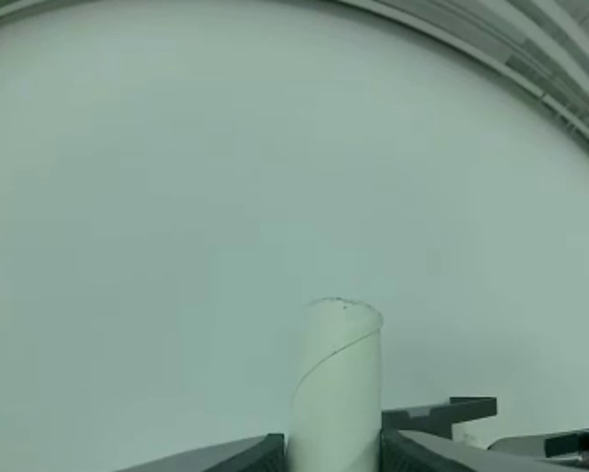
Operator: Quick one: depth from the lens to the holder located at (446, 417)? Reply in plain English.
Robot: Measured from the camera, the holder located at (446, 417) is 19.4 centimetres away.
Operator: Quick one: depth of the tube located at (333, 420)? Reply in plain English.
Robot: Measured from the camera, the tube located at (333, 420) is 9.1 centimetres away.
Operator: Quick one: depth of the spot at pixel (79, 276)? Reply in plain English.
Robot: Measured from the camera, the spot at pixel (79, 276) is 30.1 centimetres away.
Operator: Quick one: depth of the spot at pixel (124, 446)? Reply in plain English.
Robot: Measured from the camera, the spot at pixel (124, 446) is 20.6 centimetres away.
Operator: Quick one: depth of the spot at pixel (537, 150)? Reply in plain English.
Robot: Measured from the camera, the spot at pixel (537, 150) is 89.0 centimetres away.
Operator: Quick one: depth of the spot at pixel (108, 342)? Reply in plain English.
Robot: Measured from the camera, the spot at pixel (108, 342) is 26.6 centimetres away.
